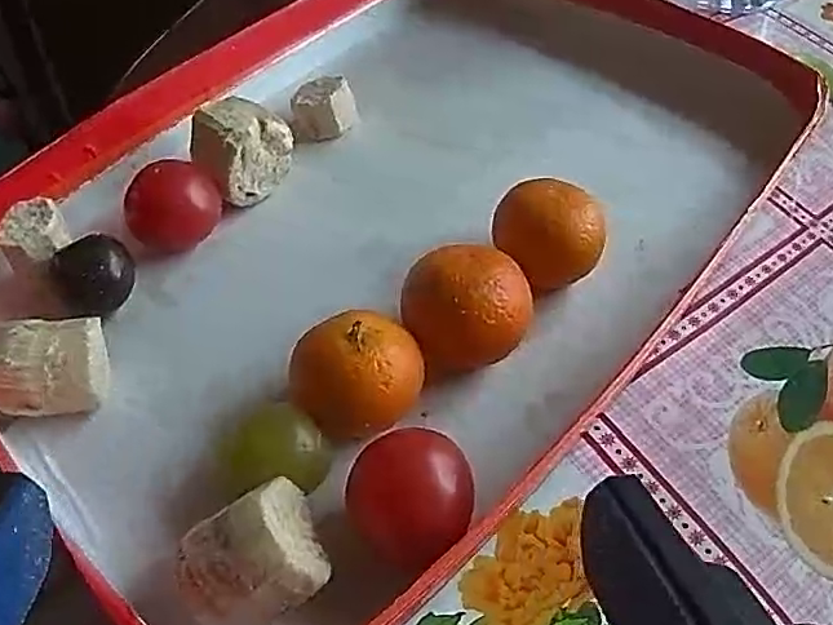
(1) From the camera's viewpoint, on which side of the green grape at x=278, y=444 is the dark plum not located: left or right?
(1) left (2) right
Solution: 2
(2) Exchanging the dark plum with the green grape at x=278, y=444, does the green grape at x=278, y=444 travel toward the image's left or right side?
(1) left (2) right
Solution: 1
